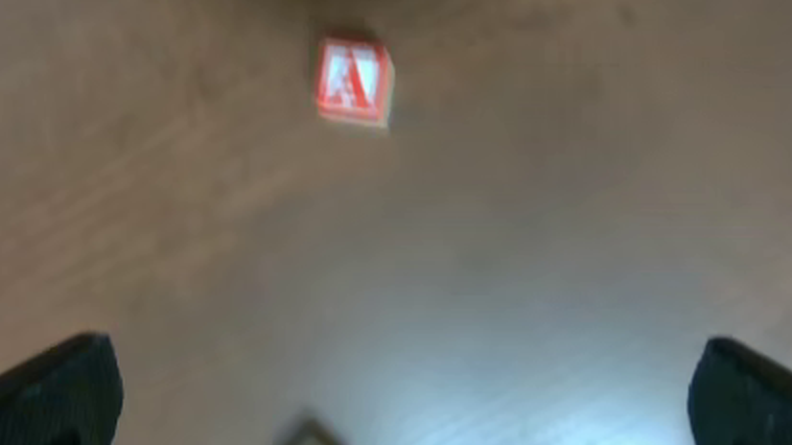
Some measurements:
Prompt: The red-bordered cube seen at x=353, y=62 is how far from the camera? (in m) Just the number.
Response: 0.280

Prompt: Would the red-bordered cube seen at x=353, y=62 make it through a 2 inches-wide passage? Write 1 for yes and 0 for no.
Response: 1

